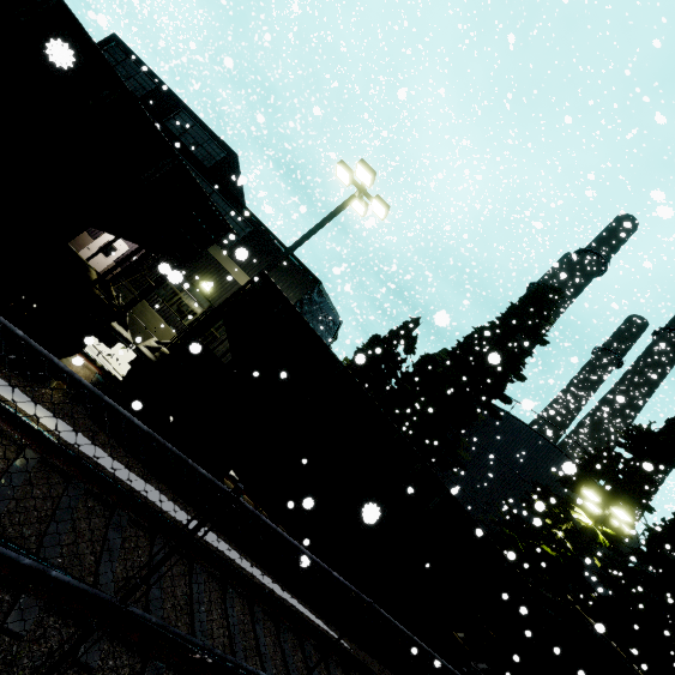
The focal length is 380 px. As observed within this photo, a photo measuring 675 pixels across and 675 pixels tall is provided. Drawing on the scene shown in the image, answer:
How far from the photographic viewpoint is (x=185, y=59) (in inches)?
544

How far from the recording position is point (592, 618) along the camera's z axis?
62.0 ft

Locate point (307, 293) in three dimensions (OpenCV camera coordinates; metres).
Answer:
(-1.32, -2.01, 17.75)

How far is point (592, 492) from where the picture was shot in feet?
52.8

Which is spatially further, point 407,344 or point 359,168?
point 407,344

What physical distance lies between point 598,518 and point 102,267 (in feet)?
85.0

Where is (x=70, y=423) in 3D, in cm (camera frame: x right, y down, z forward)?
(-462, 151, 678)

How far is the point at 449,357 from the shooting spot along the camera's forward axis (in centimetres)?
2503

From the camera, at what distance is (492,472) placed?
24.0 m

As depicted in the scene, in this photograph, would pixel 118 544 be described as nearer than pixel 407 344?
Yes

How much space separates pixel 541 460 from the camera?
23726 millimetres

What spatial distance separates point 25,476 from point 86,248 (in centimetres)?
1845

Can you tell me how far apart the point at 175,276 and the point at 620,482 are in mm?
21274

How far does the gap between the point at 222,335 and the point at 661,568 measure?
80.0 ft

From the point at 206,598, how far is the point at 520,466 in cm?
2314

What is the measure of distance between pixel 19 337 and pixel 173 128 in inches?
991

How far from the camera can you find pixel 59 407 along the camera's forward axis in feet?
22.5

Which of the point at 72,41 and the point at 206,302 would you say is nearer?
the point at 72,41

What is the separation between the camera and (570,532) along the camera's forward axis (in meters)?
18.4

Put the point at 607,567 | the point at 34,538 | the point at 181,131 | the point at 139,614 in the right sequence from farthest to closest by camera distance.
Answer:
the point at 181,131, the point at 607,567, the point at 34,538, the point at 139,614

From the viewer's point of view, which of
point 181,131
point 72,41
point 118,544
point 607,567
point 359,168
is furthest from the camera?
point 181,131

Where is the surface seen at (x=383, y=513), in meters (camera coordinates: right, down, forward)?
(1.19, 4.52, 9.60)

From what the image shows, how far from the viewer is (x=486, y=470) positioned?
24230mm
